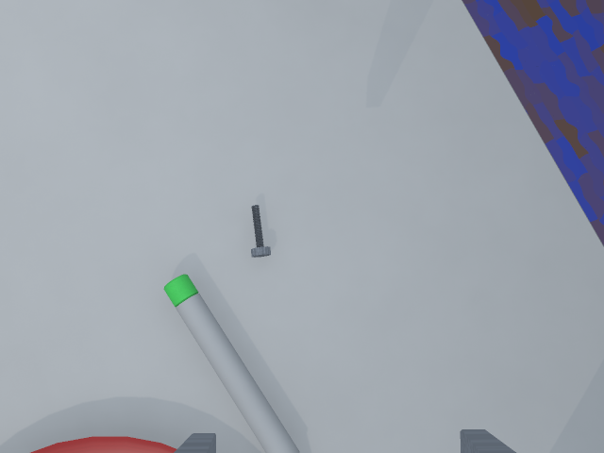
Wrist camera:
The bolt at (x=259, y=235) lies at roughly 11.3 inches from the camera.
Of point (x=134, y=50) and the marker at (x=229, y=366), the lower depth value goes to the marker at (x=229, y=366).
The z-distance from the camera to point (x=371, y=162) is 12.1 inches.
